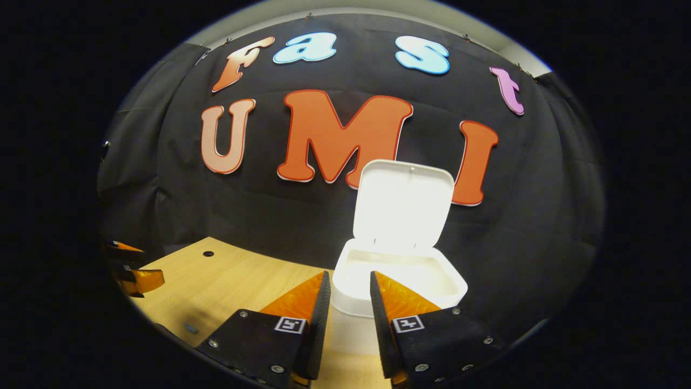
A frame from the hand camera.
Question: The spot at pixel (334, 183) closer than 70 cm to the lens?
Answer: yes

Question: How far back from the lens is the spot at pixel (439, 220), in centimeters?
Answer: 32.0 cm, roughly.

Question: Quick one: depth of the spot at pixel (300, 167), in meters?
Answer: I'd say 0.460 m.

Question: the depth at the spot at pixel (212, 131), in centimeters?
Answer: The depth is 44.4 cm.

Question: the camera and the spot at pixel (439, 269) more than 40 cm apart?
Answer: no

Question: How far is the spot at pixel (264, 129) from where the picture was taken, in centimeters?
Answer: About 43.3 cm from the camera.

